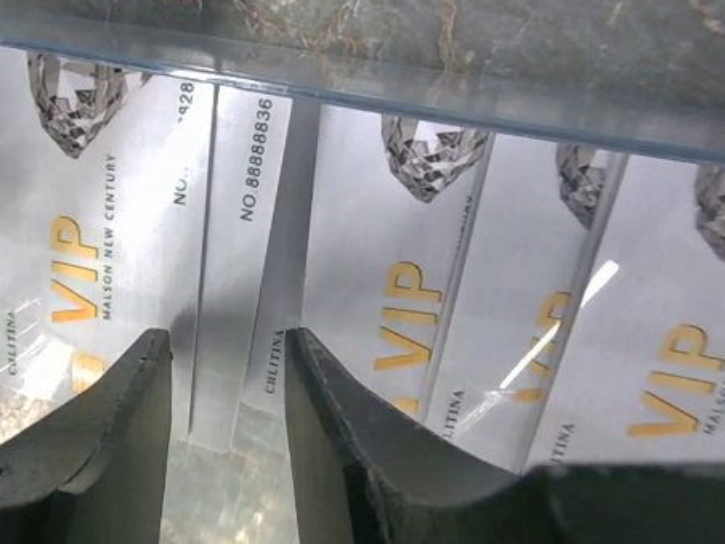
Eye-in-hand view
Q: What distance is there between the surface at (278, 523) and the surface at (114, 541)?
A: Around 137 millimeters, point to point.
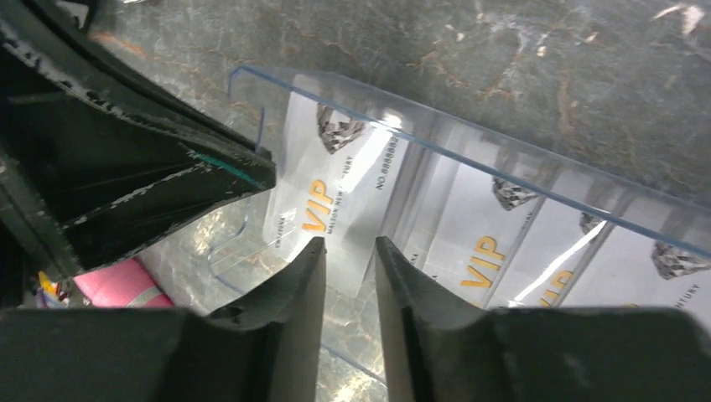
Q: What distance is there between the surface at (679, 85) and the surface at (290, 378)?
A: Around 150 millimeters, point to point.
